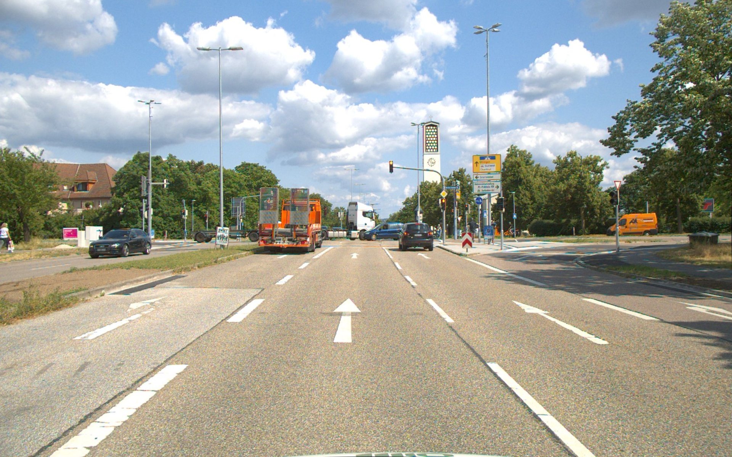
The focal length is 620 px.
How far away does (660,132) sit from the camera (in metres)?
25.3

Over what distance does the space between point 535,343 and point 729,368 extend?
2.25 meters

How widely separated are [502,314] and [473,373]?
4.43m

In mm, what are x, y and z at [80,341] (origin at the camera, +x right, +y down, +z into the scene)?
(-3789, 1447, 7992)

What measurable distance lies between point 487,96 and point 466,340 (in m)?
35.9

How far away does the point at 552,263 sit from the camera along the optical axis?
24714mm

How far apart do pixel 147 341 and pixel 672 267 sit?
59.4 feet

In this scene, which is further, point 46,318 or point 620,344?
point 46,318

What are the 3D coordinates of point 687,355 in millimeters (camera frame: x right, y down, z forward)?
(3876, 1534, 7568)

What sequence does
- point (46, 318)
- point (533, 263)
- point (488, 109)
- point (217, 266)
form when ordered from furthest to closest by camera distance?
point (488, 109) → point (533, 263) → point (217, 266) → point (46, 318)

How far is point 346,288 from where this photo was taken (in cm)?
1506

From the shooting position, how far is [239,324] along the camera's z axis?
9.49 metres

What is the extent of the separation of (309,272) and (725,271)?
12939 mm

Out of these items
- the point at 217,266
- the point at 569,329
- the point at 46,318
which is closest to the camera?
the point at 569,329

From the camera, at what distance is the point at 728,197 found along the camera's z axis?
85.5ft

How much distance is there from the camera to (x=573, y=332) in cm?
905

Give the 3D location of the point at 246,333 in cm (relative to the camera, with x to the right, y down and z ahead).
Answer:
(-178, 147, 870)

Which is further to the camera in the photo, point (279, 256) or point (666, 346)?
point (279, 256)

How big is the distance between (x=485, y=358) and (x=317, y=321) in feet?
11.3

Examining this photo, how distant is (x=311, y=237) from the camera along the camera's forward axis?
32191mm

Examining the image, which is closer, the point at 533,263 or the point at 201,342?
the point at 201,342

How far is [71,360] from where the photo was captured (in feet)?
22.8

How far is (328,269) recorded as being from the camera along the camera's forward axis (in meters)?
21.0
